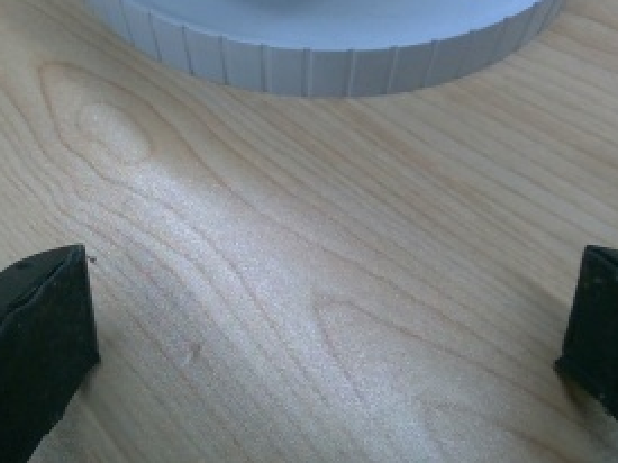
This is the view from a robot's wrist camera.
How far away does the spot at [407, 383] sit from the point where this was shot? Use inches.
3.6 in
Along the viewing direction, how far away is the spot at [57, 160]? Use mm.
113 mm
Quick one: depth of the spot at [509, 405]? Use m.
0.092 m
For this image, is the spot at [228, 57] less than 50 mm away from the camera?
no
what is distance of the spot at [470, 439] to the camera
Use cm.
8.9 cm
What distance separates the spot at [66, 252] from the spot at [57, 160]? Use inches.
1.9 in
